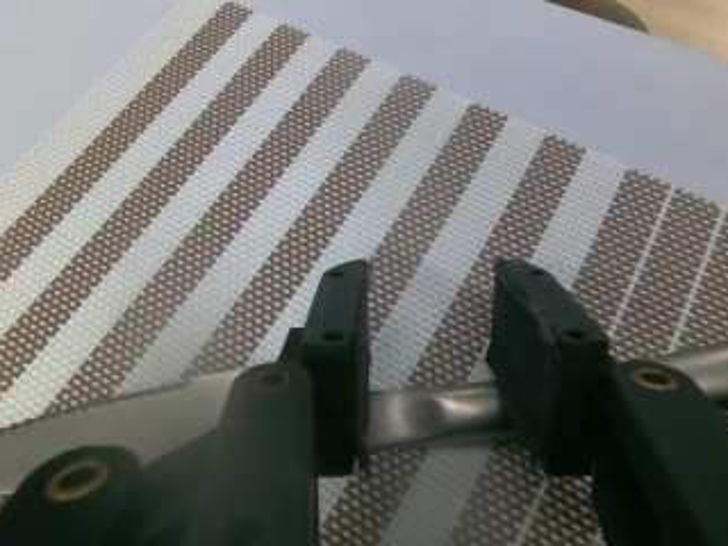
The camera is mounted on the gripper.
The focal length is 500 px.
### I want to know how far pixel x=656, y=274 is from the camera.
approx. 112 mm

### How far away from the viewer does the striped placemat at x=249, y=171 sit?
approx. 136 mm

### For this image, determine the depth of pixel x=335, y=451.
approx. 75 mm

